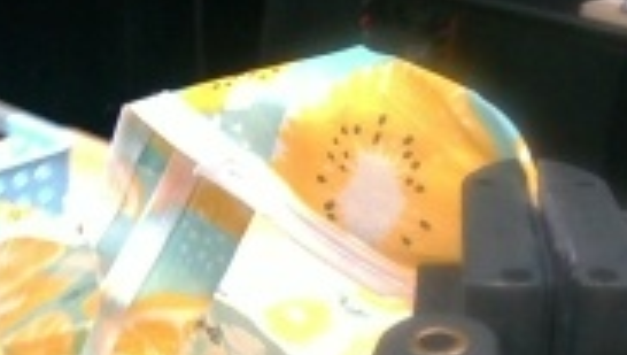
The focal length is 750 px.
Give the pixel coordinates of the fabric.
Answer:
[342,160]

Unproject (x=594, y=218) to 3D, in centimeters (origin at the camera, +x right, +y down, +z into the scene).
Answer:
(3.5, 0.5, 8.8)

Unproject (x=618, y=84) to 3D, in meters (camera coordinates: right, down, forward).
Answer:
(0.688, -0.213, 1.607)

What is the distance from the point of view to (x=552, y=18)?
1.08 metres

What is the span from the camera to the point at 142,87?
164.6 cm

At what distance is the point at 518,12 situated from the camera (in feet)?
3.63

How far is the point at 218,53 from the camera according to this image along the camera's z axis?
5.221 ft

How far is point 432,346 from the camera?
0.07m

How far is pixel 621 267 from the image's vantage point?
76 mm

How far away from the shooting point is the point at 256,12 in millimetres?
1520

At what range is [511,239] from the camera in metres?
0.09
